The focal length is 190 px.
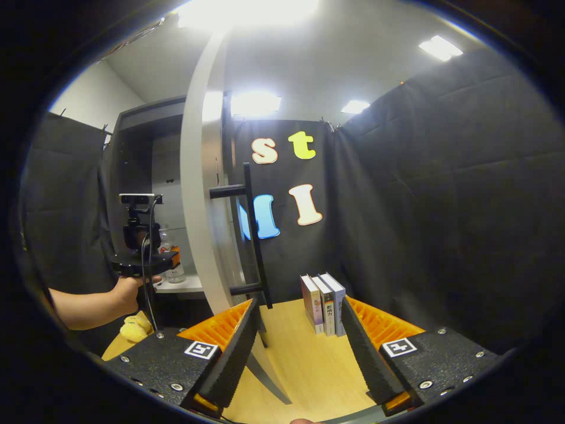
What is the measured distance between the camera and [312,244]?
1108 millimetres

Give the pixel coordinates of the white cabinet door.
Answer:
[203,206]

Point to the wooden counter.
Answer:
[303, 365]

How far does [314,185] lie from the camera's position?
4.090ft

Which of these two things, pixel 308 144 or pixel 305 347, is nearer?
pixel 305 347

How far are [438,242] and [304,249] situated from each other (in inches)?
29.35

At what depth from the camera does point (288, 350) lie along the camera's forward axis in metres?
0.456

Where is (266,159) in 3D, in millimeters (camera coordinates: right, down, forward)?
(-119, -417, 1281)

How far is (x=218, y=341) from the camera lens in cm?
7.7

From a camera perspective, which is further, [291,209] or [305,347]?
[291,209]

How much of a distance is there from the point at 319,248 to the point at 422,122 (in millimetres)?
1038

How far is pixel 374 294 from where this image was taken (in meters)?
0.877

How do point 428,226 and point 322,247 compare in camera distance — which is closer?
point 428,226

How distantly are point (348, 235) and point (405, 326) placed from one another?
1.065 metres

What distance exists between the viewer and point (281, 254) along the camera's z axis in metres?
1.049

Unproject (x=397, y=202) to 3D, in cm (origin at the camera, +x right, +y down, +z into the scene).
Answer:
(59.8, -5.8, 84.8)

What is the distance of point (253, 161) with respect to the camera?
1264 mm

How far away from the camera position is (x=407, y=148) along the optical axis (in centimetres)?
77.9

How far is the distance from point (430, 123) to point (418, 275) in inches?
34.96
